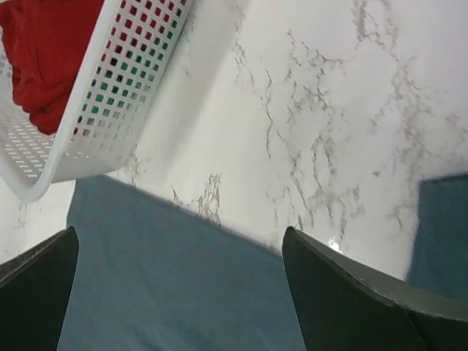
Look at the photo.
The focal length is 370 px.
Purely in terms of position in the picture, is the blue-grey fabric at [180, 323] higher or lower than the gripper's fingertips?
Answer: Lower.
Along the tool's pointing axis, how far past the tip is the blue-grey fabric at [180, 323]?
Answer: 3.5 cm.
